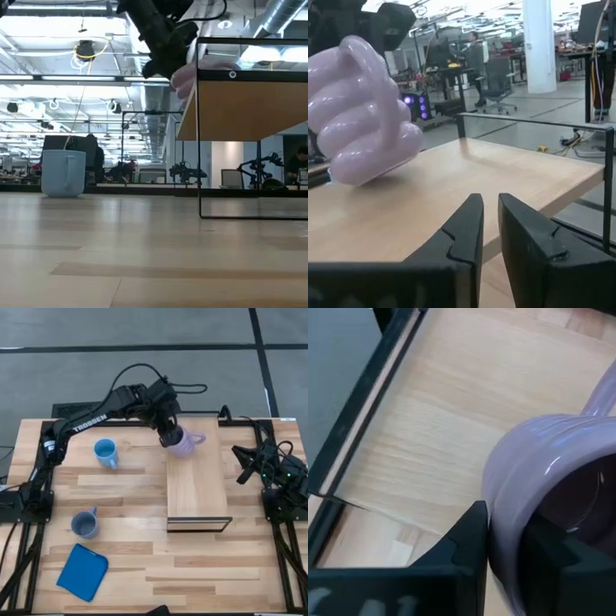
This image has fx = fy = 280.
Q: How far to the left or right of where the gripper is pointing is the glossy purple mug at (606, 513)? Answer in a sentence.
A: The lateral offset of the glossy purple mug at (606, 513) from the gripper fingertips is 6.1 centimeters to the right.
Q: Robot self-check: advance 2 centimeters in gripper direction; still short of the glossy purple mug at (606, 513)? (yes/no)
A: Yes
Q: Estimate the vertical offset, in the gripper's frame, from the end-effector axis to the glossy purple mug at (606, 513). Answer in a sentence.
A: Viewed through the wrist-mounted camera, the glossy purple mug at (606, 513) is displaced vertically from the gripper's boresight by 1.9 centimeters down.
